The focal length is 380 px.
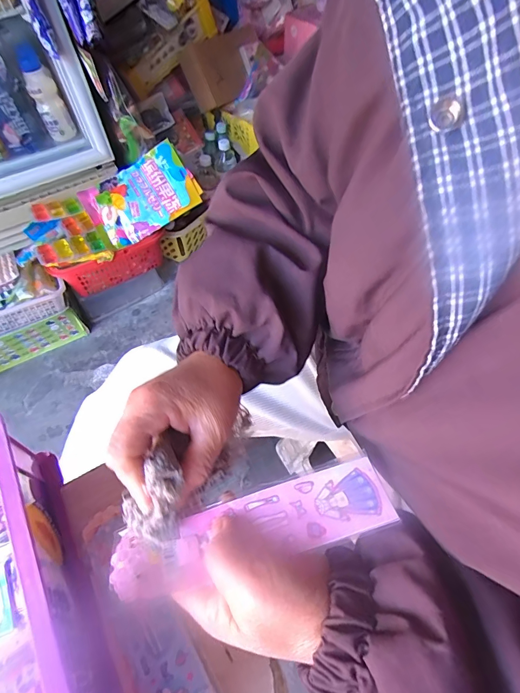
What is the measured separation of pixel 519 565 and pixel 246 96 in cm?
118.3

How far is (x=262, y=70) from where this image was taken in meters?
1.031

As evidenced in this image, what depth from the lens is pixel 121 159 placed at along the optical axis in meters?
0.924

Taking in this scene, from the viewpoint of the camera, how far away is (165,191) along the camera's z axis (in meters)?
0.839

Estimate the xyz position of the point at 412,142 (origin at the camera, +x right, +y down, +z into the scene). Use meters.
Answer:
(0.054, -0.072, 0.133)

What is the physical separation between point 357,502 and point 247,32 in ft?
4.389

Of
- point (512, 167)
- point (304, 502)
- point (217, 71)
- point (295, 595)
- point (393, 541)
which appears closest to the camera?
point (512, 167)

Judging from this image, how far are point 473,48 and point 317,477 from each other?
232 mm

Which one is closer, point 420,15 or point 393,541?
point 420,15

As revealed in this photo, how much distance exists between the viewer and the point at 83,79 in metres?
0.745

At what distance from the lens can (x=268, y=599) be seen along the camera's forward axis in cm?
19.5

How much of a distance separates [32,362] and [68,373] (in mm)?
98

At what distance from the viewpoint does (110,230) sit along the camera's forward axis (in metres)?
0.851

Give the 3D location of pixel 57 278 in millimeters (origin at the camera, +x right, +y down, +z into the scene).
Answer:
(-448, -151, 837)

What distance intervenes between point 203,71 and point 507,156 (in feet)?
3.784

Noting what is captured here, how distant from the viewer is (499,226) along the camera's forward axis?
128 millimetres

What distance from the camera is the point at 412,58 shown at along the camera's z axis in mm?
128

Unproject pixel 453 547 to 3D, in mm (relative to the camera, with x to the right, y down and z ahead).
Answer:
(107, 111, 209)

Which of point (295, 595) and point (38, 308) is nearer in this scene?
point (295, 595)

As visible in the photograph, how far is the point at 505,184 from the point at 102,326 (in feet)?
3.116

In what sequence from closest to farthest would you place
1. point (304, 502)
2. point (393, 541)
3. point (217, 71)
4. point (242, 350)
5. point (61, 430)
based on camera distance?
1. point (393, 541)
2. point (304, 502)
3. point (242, 350)
4. point (61, 430)
5. point (217, 71)

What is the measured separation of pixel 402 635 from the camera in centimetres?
17.9

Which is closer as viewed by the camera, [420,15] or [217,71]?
[420,15]
